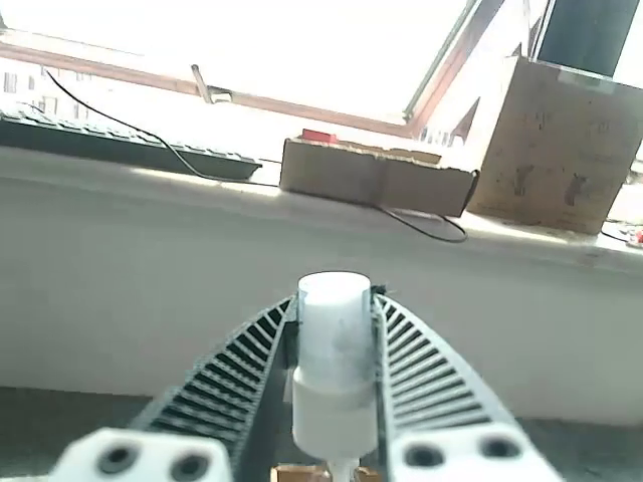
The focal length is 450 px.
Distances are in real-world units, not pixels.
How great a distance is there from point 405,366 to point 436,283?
428mm

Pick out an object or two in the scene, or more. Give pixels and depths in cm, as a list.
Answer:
- keyboard [121,151]: 40.1 cm

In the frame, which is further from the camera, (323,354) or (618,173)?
(618,173)

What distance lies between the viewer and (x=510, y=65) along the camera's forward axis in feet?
1.600

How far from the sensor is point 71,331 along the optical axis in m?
0.471

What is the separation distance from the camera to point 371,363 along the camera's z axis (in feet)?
0.421

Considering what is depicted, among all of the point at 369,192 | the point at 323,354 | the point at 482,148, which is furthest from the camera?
the point at 482,148

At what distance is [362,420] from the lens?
13.0cm

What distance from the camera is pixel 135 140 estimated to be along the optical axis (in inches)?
15.83

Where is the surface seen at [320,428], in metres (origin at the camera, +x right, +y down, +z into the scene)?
(0.000, 0.054, 0.131)

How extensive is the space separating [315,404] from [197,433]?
5.0 cm

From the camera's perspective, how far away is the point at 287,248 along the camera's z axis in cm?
47.4

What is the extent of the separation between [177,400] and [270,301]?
40.1cm

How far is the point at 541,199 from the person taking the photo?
1.723 ft

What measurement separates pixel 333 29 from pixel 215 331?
0.561 metres

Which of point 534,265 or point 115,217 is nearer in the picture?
point 115,217

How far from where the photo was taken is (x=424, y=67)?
873 mm

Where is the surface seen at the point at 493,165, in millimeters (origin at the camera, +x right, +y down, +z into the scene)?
(194, -84, 511)
